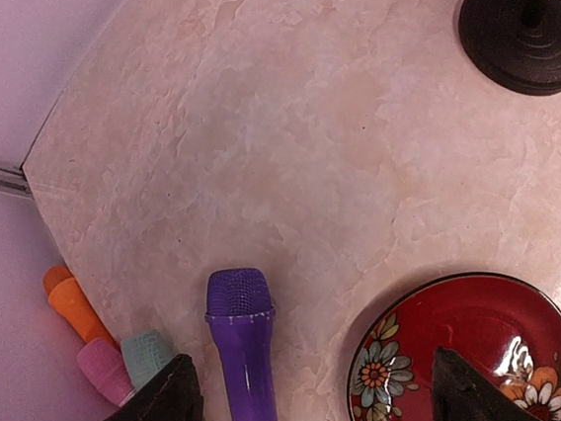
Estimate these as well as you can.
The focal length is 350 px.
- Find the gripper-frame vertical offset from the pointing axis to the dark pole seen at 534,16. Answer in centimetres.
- The TCP, moving up or down in the end effector's frame to center on the dark pole seen at 534,16, needs to go 12.3 cm up.
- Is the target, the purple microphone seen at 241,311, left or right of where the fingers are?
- Measured against the claw, the purple microphone seen at 241,311 lies left.
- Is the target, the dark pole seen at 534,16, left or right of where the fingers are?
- Measured against the claw, the dark pole seen at 534,16 lies right.
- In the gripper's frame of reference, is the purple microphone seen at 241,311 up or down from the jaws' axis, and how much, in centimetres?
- The up/down move of the end effector in its own frame that lines it up with the purple microphone seen at 241,311 is 7.0 cm down.
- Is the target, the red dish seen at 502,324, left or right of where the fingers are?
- Measured against the claw, the red dish seen at 502,324 lies right.
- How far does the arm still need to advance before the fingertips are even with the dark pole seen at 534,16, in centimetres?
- Along the gripper's pointing direction, the dark pole seen at 534,16 lies ahead of the fingertips by 18.1 cm.
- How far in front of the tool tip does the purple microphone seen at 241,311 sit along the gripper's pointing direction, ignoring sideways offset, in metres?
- To be level with the purple microphone seen at 241,311, the gripper must still advance 0.097 m.
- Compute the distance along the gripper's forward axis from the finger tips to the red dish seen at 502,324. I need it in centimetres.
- Moving straight along its axis, the tool tip reaches the level of the red dish seen at 502,324 after 7.7 cm.
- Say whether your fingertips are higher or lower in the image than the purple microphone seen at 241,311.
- The fingertips are lower in the image.
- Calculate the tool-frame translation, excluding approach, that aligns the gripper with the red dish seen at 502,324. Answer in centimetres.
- In the gripper's frame, pointing the fingers straight at the red dish seen at 502,324 calls for a shift of 12.5 cm right and 7.3 cm down.
